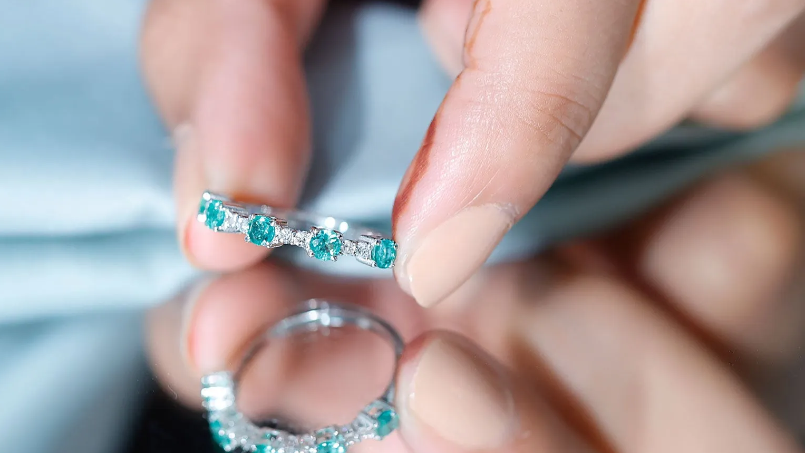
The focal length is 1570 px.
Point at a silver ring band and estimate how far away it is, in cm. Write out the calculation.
Pixel: (297, 230)
Edge pixels: (197, 207), (396, 253)
Apparent size = sqrt((396 - 197)^2 + (253 - 207)^2) = 204 px
Real size: about 1.9 cm
Distance from the camera = focal length * real size / apparent size = 1570 * 1.9 / 204 = 14.6 cm
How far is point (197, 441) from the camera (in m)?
0.146
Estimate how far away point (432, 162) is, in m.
0.135
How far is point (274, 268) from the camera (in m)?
0.165
